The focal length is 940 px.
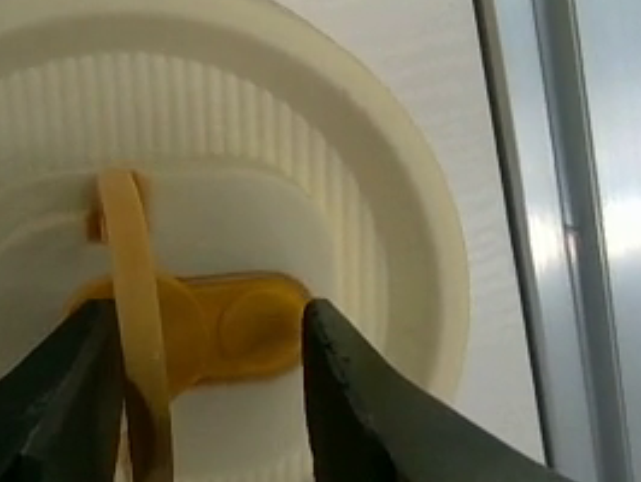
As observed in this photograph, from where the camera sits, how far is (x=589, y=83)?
22.5 centimetres

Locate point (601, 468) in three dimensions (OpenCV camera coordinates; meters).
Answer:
(0.074, 0.061, 0.265)

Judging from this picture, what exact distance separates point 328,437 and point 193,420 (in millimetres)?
59

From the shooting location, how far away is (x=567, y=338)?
0.812 ft

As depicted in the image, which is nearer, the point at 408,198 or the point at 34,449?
the point at 34,449

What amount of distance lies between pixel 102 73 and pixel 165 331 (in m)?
0.059

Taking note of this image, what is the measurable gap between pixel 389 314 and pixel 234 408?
0.164 feet

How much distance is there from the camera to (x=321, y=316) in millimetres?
138

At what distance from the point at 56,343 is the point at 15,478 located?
4.2 centimetres

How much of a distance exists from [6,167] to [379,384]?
10.9 cm

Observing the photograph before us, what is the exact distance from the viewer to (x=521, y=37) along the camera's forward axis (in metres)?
0.217

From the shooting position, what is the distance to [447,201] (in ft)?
0.688

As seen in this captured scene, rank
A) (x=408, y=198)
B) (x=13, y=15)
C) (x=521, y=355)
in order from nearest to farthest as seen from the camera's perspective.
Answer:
(x=13, y=15) < (x=408, y=198) < (x=521, y=355)

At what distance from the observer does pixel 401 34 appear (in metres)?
0.210

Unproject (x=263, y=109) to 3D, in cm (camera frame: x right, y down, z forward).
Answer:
(-1.2, -2.7, 19.0)

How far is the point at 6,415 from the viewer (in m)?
0.094

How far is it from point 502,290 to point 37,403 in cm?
15.9

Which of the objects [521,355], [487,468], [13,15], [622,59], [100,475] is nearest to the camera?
[487,468]

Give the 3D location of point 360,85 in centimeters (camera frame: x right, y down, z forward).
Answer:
(0.8, -3.2, 19.8)

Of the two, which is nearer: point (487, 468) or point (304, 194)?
point (487, 468)

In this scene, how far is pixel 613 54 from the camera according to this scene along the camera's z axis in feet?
0.733

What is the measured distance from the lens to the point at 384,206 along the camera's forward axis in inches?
7.99

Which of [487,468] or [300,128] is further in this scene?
[300,128]
